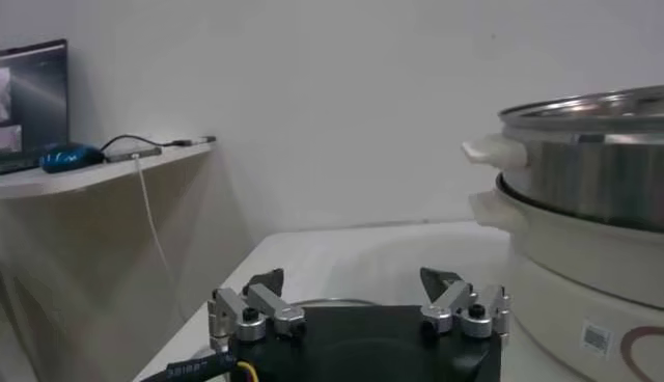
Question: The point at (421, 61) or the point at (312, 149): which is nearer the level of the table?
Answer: The point at (312, 149).

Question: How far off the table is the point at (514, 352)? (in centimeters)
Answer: 0.0 cm.

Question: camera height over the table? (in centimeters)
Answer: 24.9 cm.

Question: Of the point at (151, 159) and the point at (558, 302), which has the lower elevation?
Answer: The point at (558, 302).

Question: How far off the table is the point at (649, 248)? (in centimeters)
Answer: 13.1 cm.

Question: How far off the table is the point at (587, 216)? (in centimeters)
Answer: 14.6 cm.

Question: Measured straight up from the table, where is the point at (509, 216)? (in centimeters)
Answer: 12.9 cm.

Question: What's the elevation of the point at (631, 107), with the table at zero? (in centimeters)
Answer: 19.2 cm.

